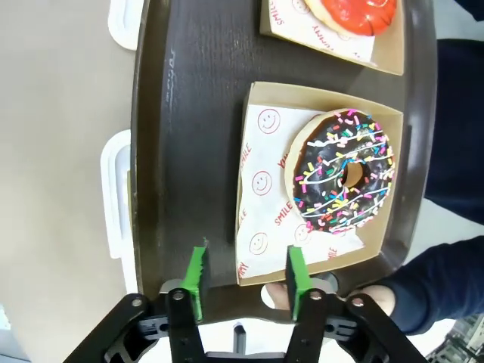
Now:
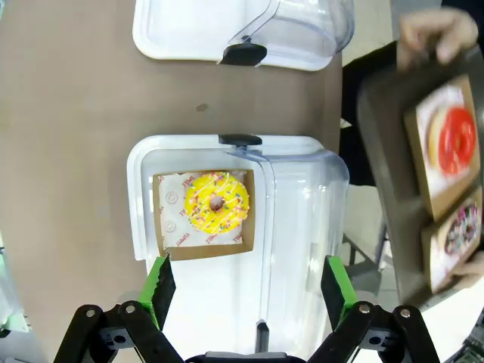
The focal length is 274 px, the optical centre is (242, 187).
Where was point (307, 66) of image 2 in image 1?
hidden
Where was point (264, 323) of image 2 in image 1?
[240, 326]
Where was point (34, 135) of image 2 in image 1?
[8, 130]
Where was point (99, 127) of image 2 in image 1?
[73, 121]
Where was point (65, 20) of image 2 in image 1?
[41, 11]
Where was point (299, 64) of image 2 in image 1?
hidden
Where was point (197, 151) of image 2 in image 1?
hidden
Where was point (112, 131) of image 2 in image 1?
[86, 126]
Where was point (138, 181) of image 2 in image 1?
[112, 177]
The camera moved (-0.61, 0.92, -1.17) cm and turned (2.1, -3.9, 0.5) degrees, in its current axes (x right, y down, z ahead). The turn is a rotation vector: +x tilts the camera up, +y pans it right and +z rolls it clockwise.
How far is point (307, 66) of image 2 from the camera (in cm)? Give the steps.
Same point in image 1: hidden, so can't triangulate
Depth by eye ~ 38.7 cm
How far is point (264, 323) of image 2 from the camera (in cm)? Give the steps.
Same point in image 1: (240, 326)
Lens distortion: too large to triangulate
Depth by eye ~ 25.7 cm
